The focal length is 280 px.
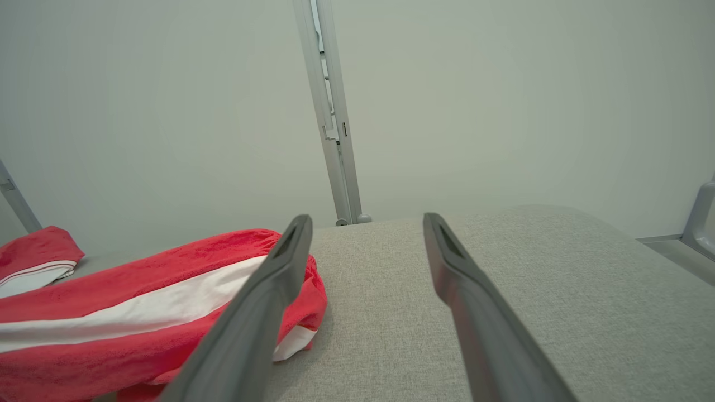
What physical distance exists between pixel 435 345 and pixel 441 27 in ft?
2.086

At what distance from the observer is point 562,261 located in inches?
12.72

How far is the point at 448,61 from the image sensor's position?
2.055 feet

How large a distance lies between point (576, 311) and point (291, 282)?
0.294 m

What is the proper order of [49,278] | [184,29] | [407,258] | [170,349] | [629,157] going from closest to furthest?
[170,349], [407,258], [49,278], [184,29], [629,157]

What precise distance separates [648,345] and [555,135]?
0.594 metres

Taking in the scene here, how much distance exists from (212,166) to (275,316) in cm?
76.9

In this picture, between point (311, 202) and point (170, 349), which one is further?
point (311, 202)

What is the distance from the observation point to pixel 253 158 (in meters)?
0.728

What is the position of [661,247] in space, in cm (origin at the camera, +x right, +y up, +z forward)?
(88.5, -13.6, 76.4)

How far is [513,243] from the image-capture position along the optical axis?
0.368 m

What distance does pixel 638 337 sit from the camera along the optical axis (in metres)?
0.221

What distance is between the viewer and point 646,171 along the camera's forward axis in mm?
689

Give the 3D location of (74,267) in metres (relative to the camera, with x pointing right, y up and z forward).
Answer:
(-0.529, -0.125, 0.492)

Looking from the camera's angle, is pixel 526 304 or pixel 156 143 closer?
pixel 526 304

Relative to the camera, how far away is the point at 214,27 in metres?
0.611

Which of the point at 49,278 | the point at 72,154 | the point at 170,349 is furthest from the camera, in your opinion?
the point at 72,154

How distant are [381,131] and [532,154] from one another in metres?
0.388

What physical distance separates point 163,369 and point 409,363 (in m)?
0.189

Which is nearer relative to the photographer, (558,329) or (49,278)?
(558,329)

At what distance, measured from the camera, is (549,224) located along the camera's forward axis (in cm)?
40.4

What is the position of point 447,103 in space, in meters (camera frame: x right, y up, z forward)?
(0.217, 0.234, 0.662)

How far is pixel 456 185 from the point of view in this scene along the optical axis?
0.739 m
